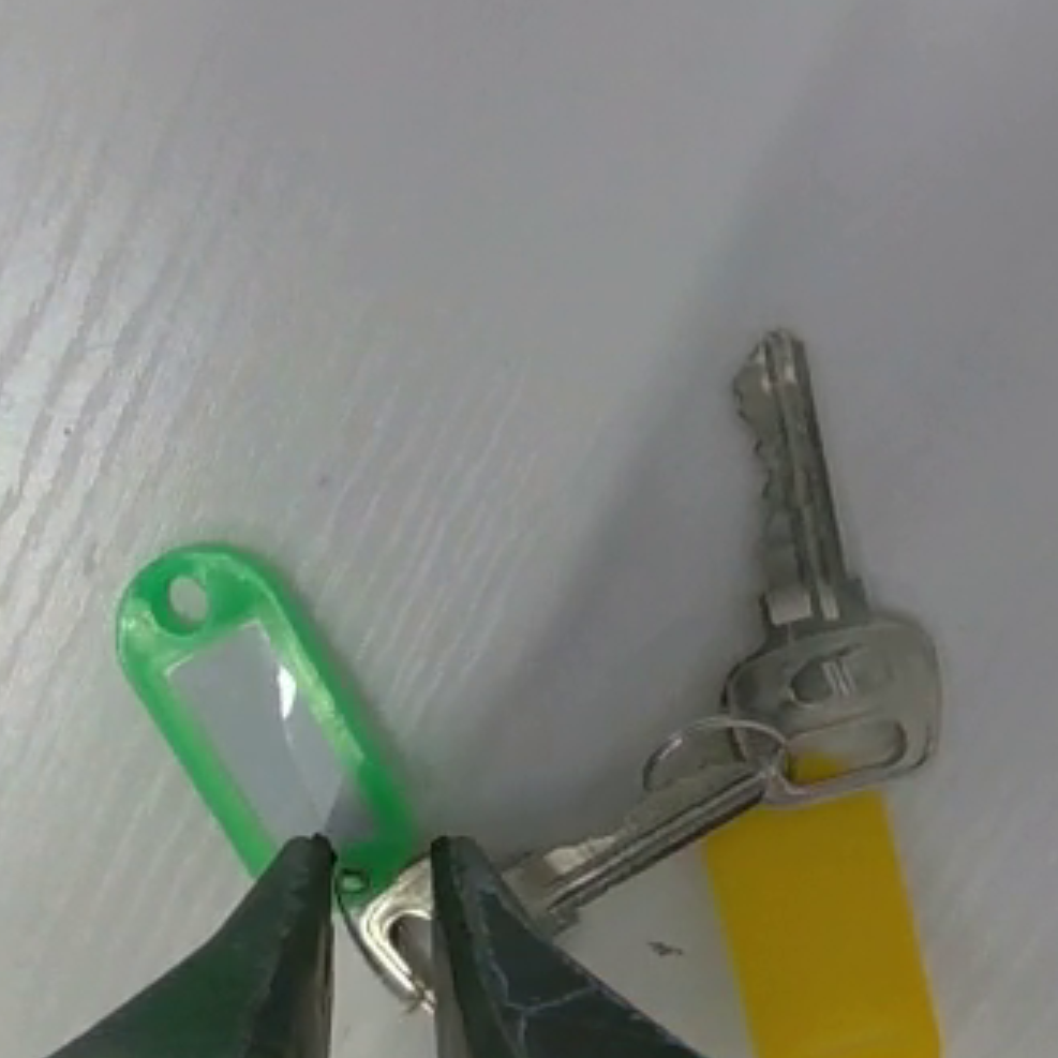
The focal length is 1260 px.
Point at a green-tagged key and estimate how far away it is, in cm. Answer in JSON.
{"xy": [229, 667], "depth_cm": 15.3}
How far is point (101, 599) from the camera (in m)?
0.152
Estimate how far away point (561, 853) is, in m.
0.156
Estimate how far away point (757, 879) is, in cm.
15.2
